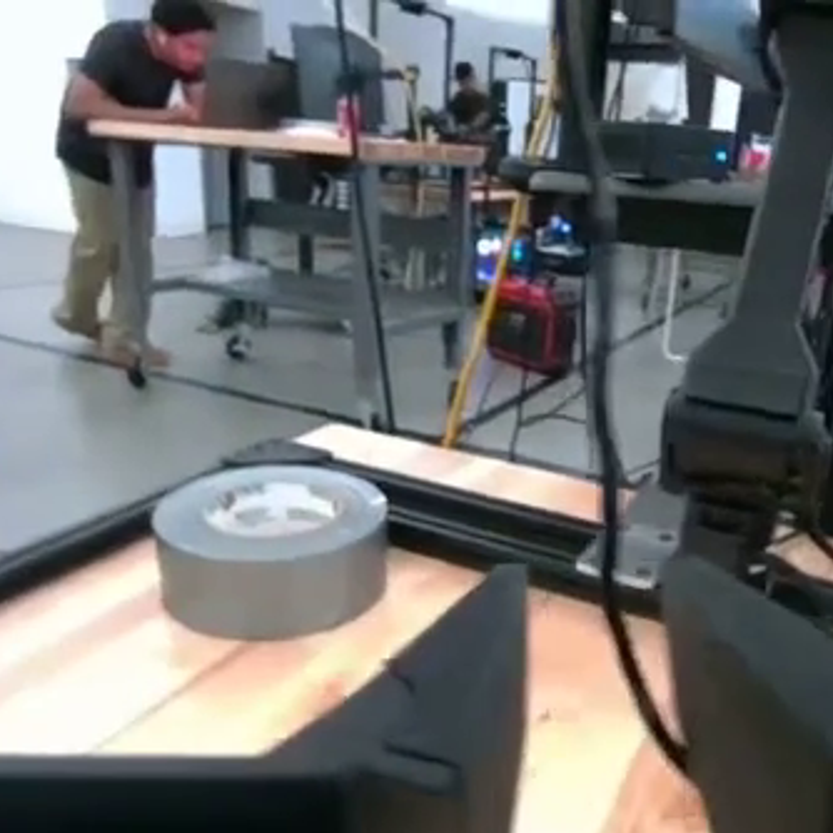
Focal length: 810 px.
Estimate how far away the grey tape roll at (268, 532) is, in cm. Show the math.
Physical size ≈ 12.5 cm
Edges: (158, 553), (385, 553)
Apparent size = 385 - 158 = 227 px
Depth = focal length · physical size / apparent size = 810 · 12.5 / 227 = 44.6 cm
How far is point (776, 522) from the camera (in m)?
0.47
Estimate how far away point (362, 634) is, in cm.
45.7
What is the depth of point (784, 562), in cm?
51.1
